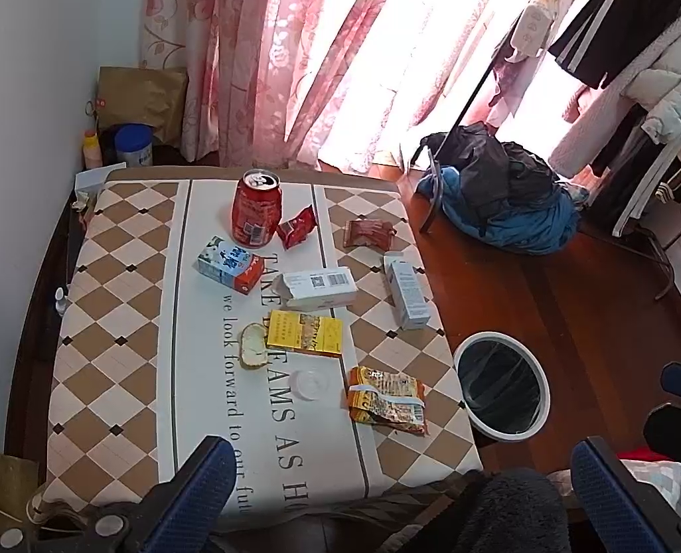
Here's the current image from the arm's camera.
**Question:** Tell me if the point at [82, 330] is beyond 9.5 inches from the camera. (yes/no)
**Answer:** yes

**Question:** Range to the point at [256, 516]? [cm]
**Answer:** 40.8 centimeters, roughly.

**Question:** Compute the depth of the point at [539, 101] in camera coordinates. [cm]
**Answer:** It's 137.8 centimeters away.

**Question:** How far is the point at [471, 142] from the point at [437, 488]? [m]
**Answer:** I get 1.205 meters.

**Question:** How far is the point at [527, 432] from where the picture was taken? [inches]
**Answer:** 28.1 inches from the camera.

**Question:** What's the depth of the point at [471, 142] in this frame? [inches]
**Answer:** 53.0 inches or so.

